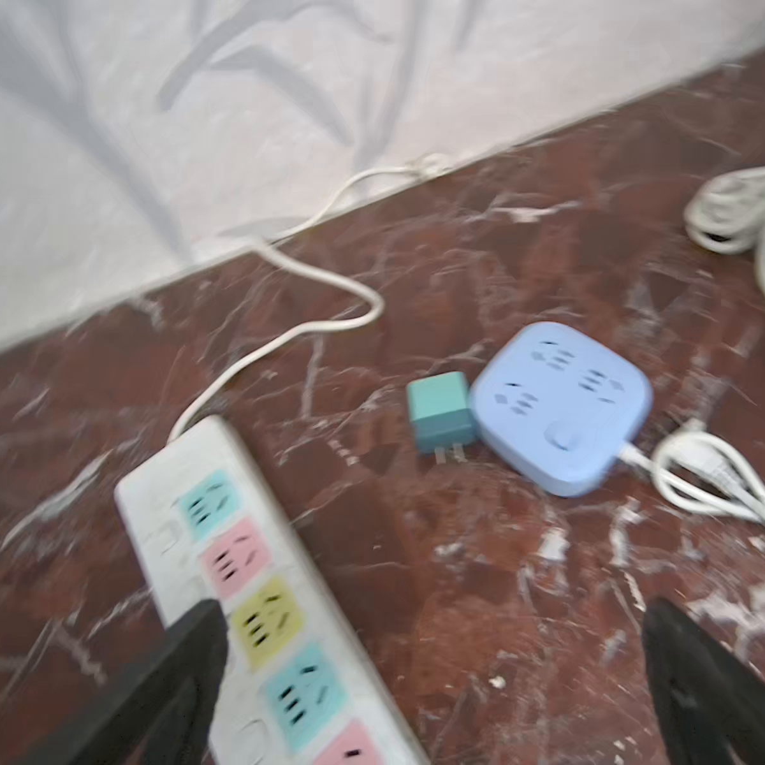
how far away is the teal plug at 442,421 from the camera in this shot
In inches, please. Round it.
The depth is 12 inches.
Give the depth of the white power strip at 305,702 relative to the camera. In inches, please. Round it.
The white power strip at 305,702 sits about 9 inches away.
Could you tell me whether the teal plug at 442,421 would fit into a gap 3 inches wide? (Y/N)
Y
